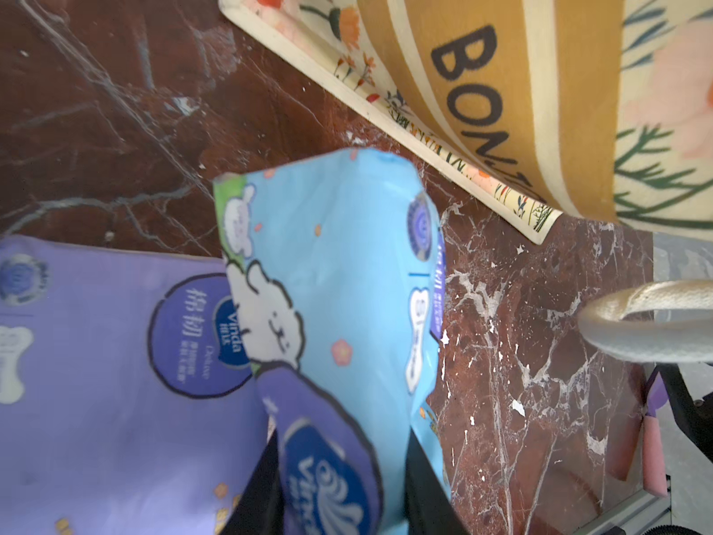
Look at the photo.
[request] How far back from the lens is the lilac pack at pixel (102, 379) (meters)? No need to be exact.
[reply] 0.10
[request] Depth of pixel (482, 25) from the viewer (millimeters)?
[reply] 111
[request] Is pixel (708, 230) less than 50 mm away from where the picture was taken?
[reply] No.
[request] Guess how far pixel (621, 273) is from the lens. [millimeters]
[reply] 471
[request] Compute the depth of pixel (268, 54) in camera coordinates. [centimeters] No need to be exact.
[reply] 19
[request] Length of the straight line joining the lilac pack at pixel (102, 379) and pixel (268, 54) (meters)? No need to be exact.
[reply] 0.19
